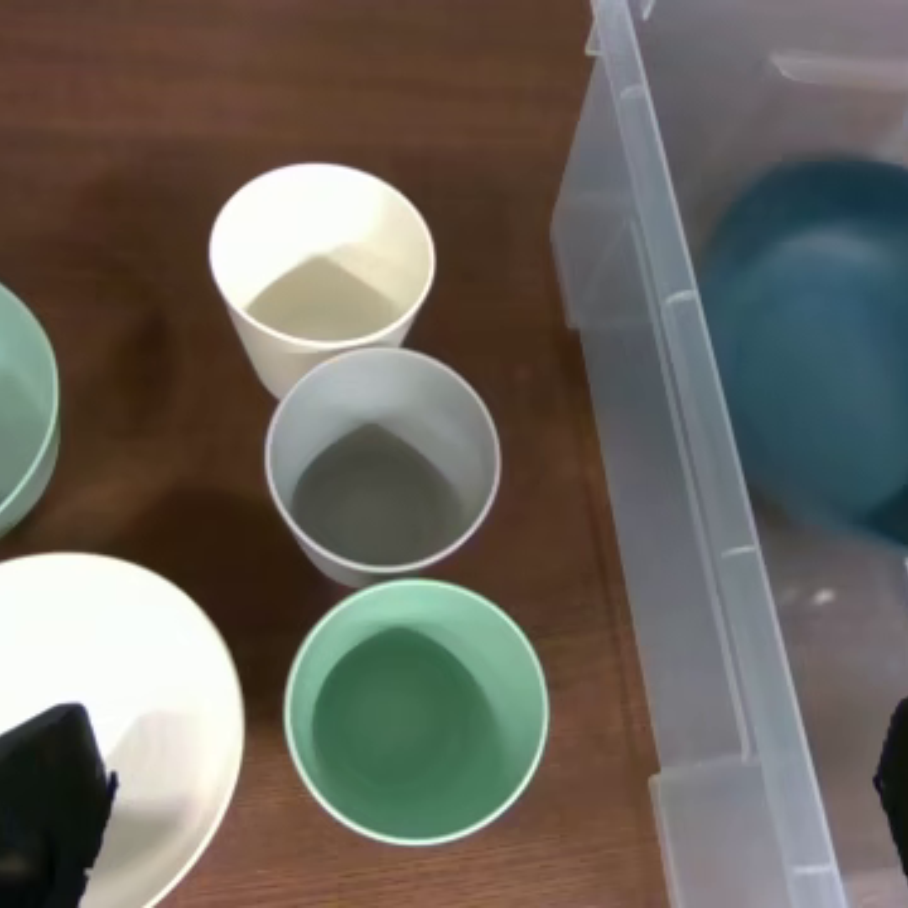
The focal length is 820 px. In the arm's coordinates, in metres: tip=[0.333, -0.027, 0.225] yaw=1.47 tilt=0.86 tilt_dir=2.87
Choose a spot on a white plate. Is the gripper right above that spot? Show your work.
White plate: at (59, 629)
Going straight down, the gripper lands at: (377, 776)
Gap right in the picture ≈ -0.115 m
Gap up in the picture ≈ 0.047 m
Picture right, in the arm's axes = (cos(yaw), sin(yaw)) = (cos(1.47), sin(1.47)) = (0.101, 0.995)
Picture up, in the arm's axes = (-sin(yaw), cos(yaw)) = (-0.995, 0.101)
Move = gap right × picture right + gap up × picture up = -0.115 × (0.101, 0.995) + 0.047 × (-0.995, 0.101) = (-0.058, -0.110) m
New position = tip + move = (0.333, -0.027) + (-0.058, -0.110) = (0.275, -0.137) m
Distance to move = √((-0.058)² + (-0.110)²) = 0.124 m
Lined up (within 0.02 m)? 0.124 ≥ 0.02, so no
